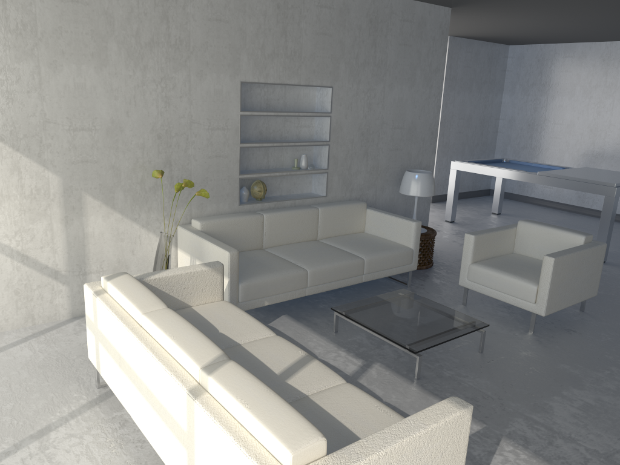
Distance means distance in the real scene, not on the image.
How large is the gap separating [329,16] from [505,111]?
545cm

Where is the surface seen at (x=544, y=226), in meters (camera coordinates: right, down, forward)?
(1.90, -0.05, 4.36)

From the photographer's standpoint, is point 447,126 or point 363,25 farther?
point 447,126

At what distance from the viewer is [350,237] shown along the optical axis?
4.78 m

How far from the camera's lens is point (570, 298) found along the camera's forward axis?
157 inches

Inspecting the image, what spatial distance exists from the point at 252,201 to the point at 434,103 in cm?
231

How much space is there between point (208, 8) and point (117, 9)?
665 millimetres

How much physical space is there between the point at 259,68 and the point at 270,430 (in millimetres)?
3255

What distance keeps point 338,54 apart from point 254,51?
853 mm

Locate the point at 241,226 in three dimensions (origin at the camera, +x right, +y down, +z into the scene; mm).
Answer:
(-536, -50, 4189)

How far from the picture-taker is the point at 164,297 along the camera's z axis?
3.05m

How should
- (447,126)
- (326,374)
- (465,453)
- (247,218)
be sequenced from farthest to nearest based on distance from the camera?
(447,126) > (247,218) > (326,374) > (465,453)

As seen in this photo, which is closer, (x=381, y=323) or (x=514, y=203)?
(x=381, y=323)

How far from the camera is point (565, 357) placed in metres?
3.56

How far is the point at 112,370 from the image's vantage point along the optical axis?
2584mm

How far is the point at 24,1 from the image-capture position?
3182mm

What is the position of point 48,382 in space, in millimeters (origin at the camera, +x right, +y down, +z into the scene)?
(-1447, 830, 2974)

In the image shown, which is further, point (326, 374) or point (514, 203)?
point (514, 203)

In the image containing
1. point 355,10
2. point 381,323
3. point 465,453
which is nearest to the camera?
point 465,453

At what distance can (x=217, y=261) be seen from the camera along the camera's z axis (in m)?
3.28

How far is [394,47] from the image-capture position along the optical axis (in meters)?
5.06

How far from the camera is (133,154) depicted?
3790 mm
